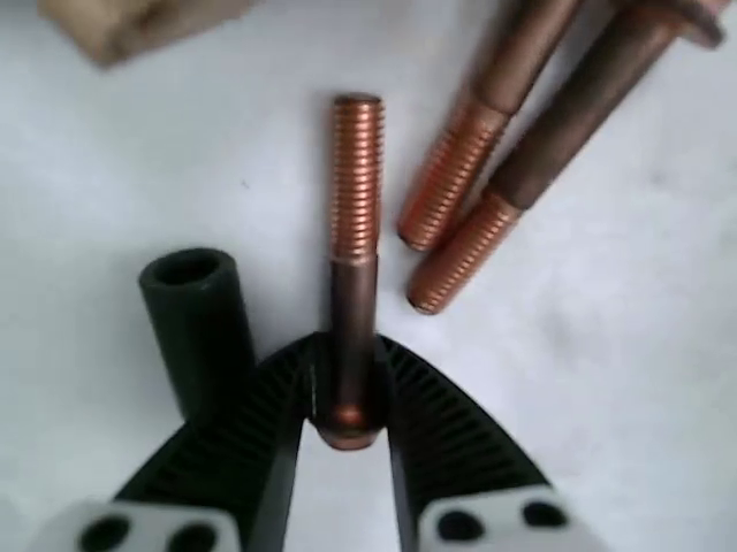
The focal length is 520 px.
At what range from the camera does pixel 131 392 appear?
0.132m

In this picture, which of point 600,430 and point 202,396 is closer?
point 202,396

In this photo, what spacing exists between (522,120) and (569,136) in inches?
0.43

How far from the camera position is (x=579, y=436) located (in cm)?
14.3

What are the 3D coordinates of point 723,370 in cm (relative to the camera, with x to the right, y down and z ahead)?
(9.1, 2.4, 13.4)

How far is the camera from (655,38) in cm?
8.6

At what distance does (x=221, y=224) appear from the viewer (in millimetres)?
112

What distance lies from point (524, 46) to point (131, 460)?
0.456 ft

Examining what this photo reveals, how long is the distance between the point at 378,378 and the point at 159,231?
0.058m

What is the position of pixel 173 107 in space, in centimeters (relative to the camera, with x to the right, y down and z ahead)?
(-3.8, -3.3, 10.0)

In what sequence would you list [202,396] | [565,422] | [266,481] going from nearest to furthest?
1. [266,481]
2. [202,396]
3. [565,422]

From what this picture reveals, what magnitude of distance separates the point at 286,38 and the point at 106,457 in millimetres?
118

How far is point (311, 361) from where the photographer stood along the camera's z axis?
0.117 meters

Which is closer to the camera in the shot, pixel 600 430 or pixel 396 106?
pixel 396 106

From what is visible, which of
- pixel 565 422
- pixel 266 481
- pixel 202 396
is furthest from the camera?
pixel 565 422

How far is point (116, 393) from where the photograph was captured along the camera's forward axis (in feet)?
0.432

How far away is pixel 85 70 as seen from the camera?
3.82 inches

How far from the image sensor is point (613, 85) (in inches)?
3.55

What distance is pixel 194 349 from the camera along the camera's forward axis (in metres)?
0.105

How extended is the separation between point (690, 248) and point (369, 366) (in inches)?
3.03

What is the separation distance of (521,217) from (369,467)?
0.082 metres

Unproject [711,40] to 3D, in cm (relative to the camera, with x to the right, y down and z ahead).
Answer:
(5.7, -3.9, 8.7)

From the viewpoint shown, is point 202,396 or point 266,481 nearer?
point 266,481
